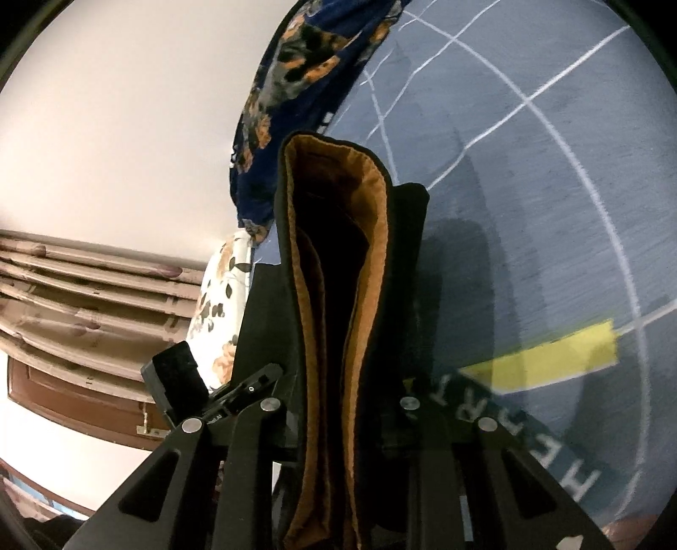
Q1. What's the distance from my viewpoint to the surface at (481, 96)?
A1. 10 centimeters

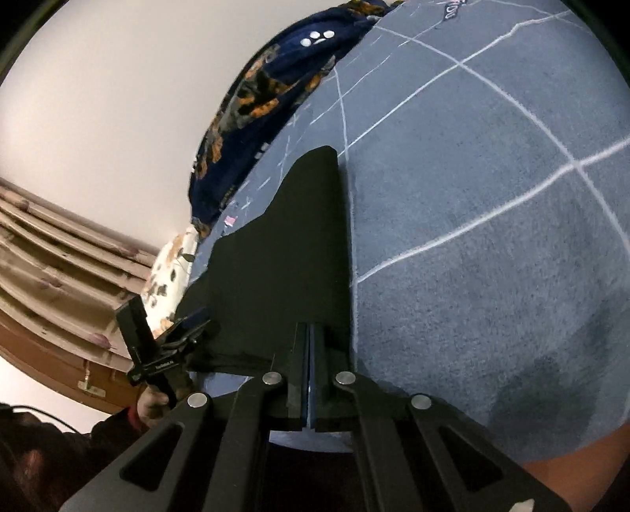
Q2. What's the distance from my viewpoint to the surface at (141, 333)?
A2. 27 centimeters

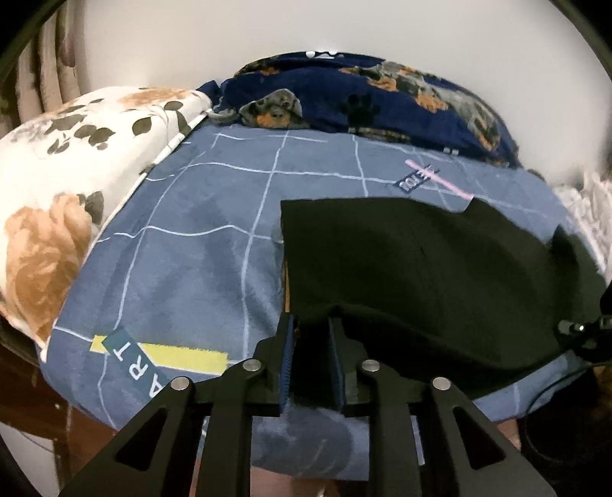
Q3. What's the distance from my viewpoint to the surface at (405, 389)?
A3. 7 centimeters

